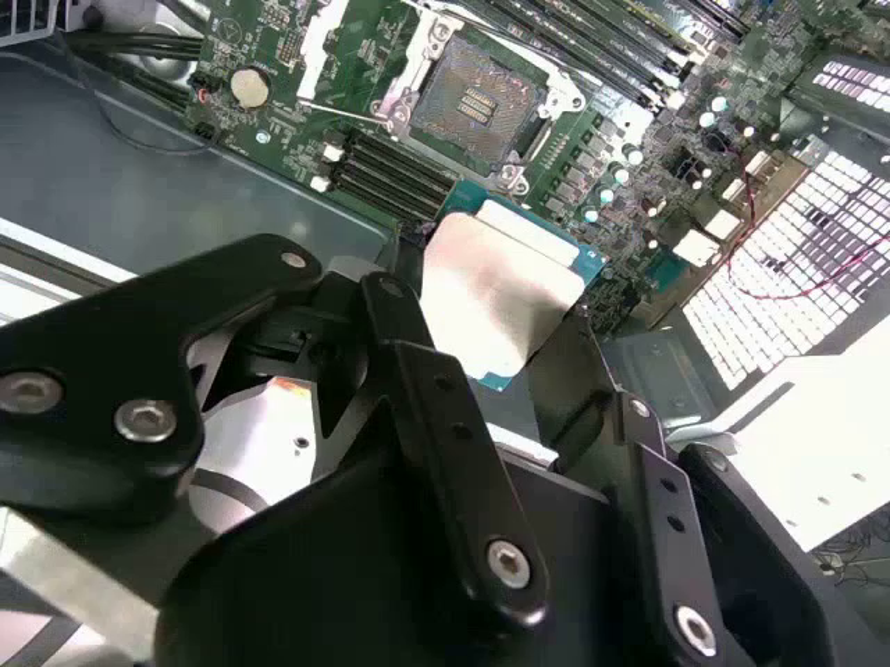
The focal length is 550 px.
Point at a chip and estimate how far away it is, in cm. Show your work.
Pixel: (477, 104)
Edge pixels: (429, 79), (525, 127)
Apparent size = √((525 − 429)² + (127 − 79)²) = 107 px
True size ≈ 5.3 cm
Distance = focal length × true size ÷ apparent size = 550 × 5.3 ÷ 107 = 27.2 cm
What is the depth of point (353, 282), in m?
0.120
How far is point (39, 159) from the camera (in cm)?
28.8
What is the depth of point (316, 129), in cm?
27.8
